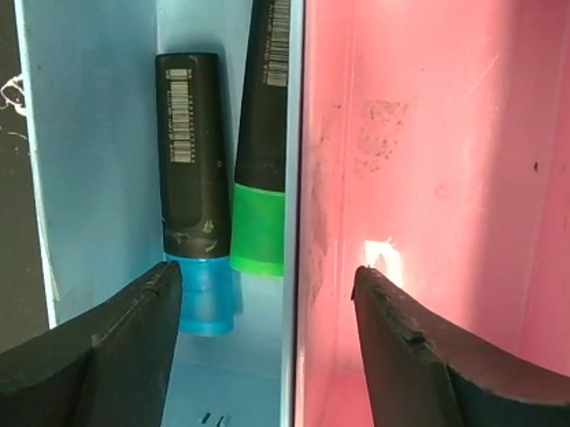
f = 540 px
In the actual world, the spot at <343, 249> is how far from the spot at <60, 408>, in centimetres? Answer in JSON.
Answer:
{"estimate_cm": 14.9}
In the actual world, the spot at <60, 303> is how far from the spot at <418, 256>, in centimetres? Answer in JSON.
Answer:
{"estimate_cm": 12.5}
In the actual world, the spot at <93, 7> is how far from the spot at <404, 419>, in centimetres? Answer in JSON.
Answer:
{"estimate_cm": 14.1}
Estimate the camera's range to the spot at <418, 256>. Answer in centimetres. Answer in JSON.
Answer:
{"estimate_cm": 20.1}
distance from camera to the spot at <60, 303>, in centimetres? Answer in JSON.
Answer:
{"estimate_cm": 15.7}
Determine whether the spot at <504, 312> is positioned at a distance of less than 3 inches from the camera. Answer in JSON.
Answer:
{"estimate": false}
